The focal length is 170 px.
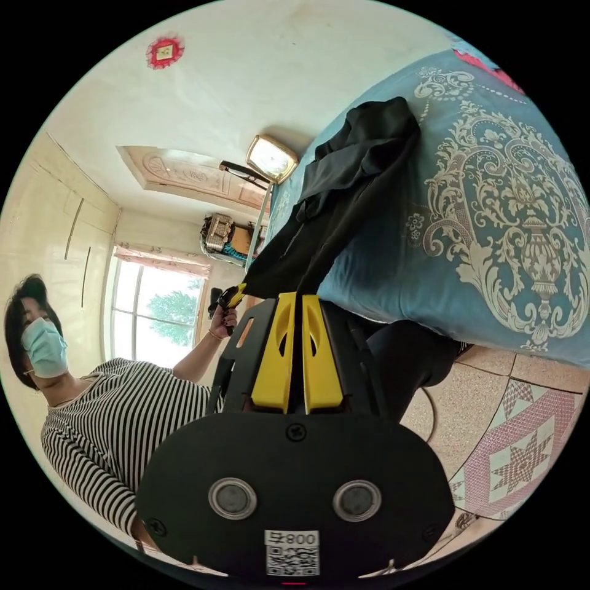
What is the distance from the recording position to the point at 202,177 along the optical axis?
4.801ft

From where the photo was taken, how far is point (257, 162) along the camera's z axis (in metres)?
1.04

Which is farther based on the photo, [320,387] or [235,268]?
[235,268]

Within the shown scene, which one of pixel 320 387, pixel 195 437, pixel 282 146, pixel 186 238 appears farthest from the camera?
pixel 186 238

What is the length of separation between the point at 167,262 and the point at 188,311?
3.438ft

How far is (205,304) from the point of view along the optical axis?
10.023ft

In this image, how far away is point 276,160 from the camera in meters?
0.99

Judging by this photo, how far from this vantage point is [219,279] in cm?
308.6

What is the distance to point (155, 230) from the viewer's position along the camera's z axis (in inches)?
93.44

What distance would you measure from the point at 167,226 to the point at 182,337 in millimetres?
2225

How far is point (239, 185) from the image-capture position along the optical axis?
1.62 metres

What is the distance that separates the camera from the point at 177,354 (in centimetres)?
306.4

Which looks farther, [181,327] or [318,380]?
[181,327]

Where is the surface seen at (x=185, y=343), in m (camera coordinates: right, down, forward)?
(-2.372, 0.946, 3.118)

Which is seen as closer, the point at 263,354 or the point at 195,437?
the point at 195,437

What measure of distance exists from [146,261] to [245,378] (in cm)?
365.8

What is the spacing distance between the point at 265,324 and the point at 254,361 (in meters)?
0.02

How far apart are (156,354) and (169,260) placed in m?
2.05

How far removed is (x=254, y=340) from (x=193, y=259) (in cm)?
335.5

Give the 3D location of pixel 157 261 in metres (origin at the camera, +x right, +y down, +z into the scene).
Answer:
(-2.569, -0.677, 2.486)

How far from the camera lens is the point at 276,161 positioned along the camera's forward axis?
996mm

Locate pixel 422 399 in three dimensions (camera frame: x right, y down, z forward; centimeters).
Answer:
(54.9, 44.2, 55.1)

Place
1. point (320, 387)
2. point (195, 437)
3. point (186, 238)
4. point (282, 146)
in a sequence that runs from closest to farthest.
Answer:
1. point (195, 437)
2. point (320, 387)
3. point (282, 146)
4. point (186, 238)
